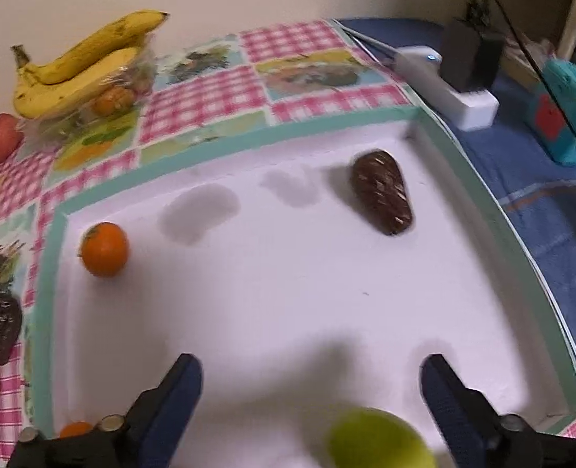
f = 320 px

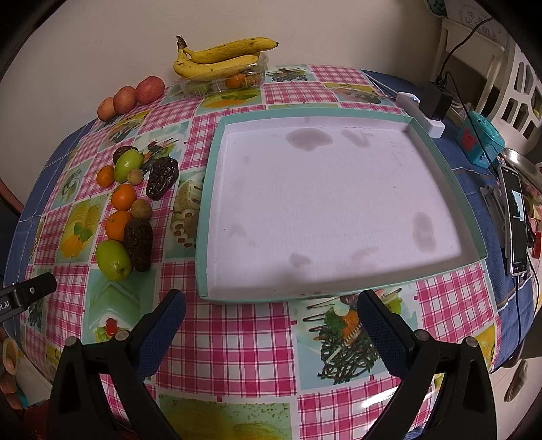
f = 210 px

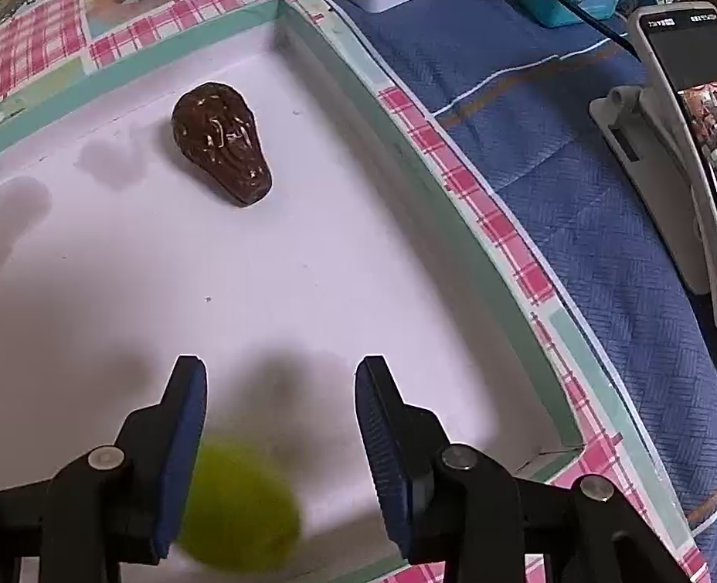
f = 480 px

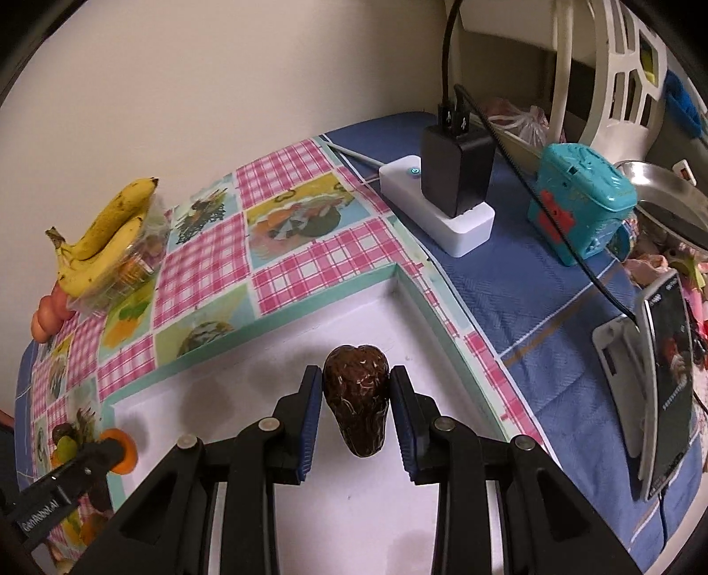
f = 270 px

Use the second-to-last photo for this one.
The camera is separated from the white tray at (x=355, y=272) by 18 cm.
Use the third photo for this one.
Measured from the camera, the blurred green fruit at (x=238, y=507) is 15 cm away.
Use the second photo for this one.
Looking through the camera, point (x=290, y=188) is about 22 cm away.
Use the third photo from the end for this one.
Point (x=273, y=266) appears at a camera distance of 18 cm.
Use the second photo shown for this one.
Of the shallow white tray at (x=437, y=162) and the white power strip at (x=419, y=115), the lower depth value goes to the shallow white tray.
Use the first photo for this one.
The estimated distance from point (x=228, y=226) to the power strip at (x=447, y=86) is 23 cm.
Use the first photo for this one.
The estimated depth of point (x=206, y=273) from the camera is 19 cm.
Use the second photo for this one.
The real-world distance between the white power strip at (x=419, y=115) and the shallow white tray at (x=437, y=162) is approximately 14 cm.
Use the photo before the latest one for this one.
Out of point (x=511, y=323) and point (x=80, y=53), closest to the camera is point (x=511, y=323).
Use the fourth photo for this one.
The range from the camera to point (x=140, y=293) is 26 cm.
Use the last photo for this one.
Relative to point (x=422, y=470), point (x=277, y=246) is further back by 18 cm.
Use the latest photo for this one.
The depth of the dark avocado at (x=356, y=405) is 11 cm.
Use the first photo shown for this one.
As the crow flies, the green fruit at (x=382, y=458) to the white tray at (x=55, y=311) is 22 cm.
